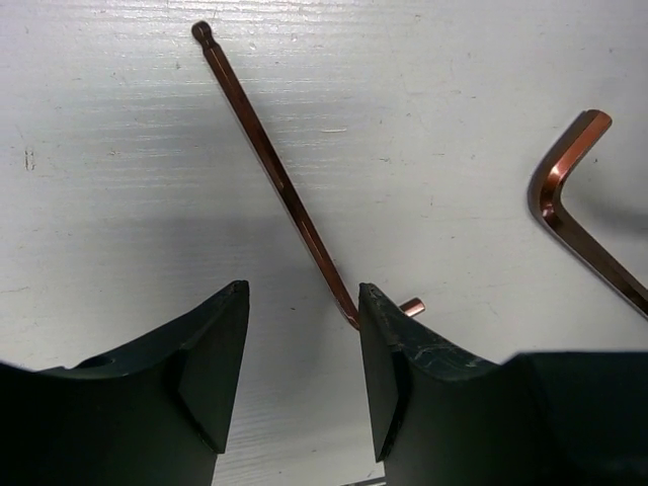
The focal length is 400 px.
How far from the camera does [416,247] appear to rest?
17.7 centimetres

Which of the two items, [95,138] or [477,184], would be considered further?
[477,184]

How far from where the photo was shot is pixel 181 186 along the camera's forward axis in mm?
144

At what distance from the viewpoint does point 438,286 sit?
0.620 feet

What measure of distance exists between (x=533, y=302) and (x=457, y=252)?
2.40 inches

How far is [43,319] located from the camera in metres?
0.153

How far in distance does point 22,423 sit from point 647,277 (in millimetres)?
280

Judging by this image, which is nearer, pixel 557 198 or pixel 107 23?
pixel 107 23

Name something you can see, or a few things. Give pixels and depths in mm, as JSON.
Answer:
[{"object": "thin copper-brown hex key", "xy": [284, 186], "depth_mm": 150}]

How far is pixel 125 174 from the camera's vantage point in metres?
0.138

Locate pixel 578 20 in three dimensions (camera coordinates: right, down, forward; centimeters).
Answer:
(9.9, -8.6, 14.9)

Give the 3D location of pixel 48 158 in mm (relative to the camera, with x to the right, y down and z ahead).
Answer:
(-89, -29, 130)

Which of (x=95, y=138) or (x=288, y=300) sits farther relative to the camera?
(x=288, y=300)

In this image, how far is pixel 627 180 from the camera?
0.614ft

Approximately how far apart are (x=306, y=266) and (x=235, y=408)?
3.27 inches

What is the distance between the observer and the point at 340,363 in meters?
0.196

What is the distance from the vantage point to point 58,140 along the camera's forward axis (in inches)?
5.06

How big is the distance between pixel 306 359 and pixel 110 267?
0.096 m
